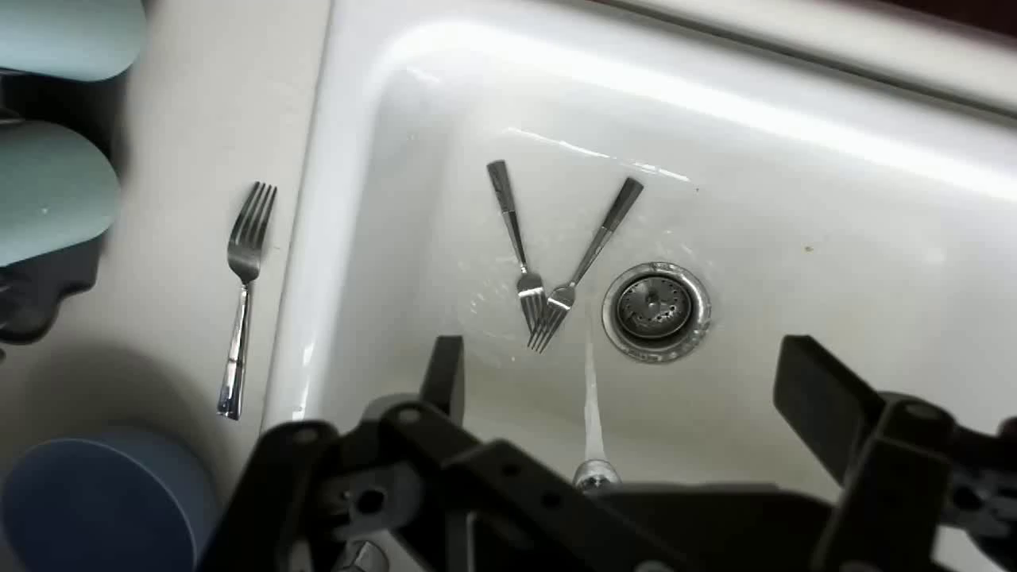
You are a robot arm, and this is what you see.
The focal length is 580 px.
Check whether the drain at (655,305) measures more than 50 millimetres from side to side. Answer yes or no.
Yes
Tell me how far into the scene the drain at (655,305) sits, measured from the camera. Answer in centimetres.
59.9
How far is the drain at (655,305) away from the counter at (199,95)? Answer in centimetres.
44.2
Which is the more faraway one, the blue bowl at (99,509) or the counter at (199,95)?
blue bowl
